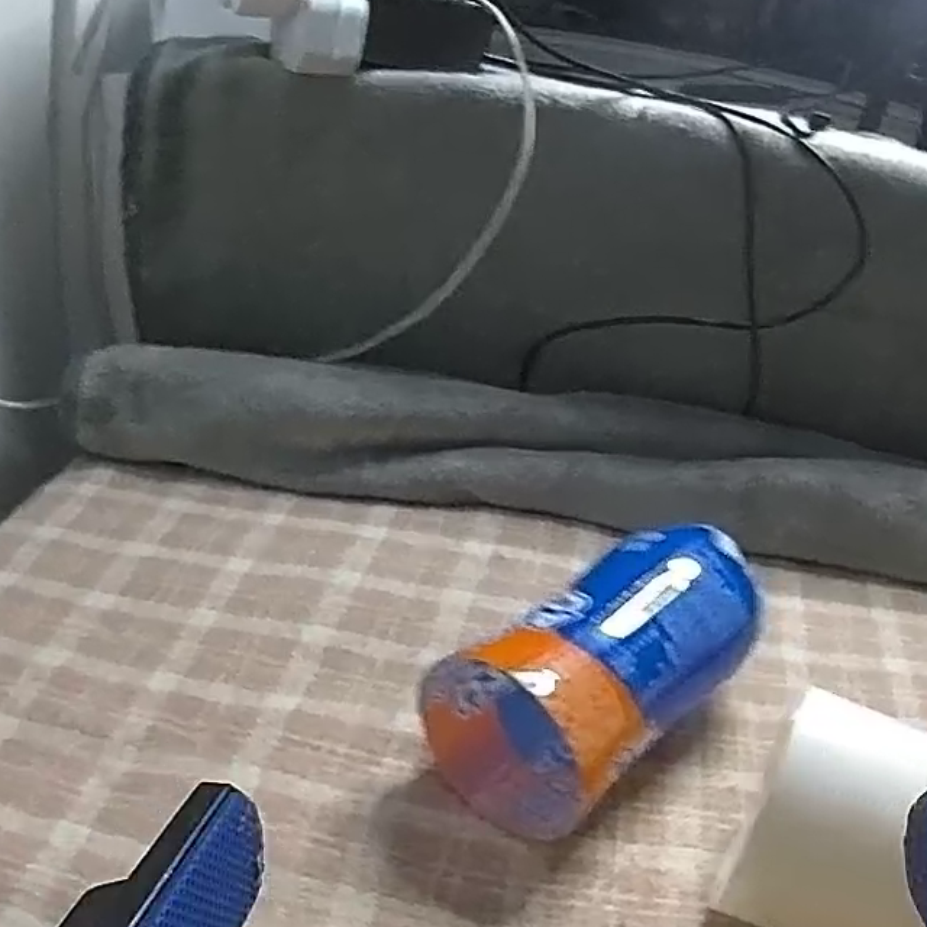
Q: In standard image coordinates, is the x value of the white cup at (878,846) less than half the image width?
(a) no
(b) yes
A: a
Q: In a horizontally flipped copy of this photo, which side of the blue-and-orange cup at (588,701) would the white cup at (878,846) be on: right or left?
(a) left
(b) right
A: a
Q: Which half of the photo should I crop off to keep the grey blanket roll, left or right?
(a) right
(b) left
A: b
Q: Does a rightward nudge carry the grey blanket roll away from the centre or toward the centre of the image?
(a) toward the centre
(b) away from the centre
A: b
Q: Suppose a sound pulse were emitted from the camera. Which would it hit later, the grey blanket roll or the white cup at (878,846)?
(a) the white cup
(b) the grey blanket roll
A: b
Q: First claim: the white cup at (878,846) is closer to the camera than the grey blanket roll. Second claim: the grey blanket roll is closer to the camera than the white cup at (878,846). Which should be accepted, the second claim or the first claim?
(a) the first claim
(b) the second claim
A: a
